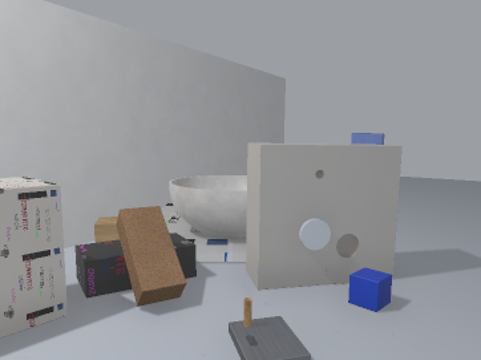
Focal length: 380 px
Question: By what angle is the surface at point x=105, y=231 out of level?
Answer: 90°

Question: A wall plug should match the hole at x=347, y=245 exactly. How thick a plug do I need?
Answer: 2.8 centimetres

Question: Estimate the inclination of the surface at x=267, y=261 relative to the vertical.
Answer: 0°

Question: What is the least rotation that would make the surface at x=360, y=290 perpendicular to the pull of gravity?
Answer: 90°

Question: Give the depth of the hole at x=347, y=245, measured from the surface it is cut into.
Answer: 1.5 centimetres

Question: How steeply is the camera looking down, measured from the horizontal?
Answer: 6°

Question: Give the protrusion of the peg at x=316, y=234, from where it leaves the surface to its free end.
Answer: 0.6 centimetres

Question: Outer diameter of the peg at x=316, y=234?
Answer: 3.4 centimetres

